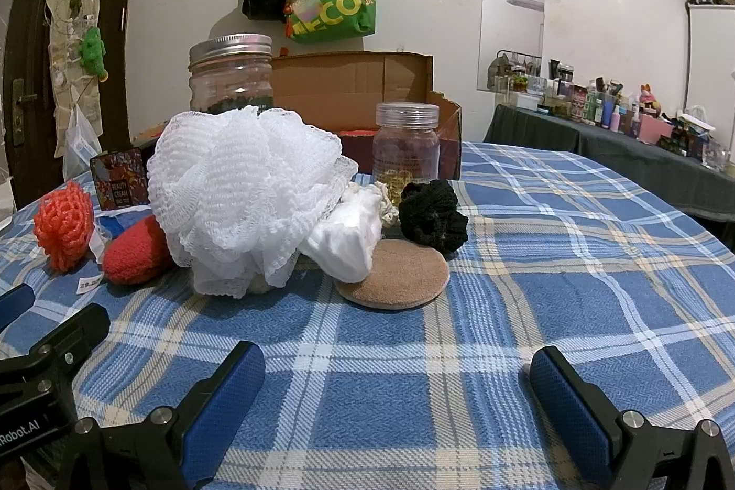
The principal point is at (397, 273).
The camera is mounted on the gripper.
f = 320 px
Q: Express the location of the black pouf relative to the camera as a 3D vector in cm, with the axes being x right, y up, z backward.
A: [1.9, 1.6, -16.5]
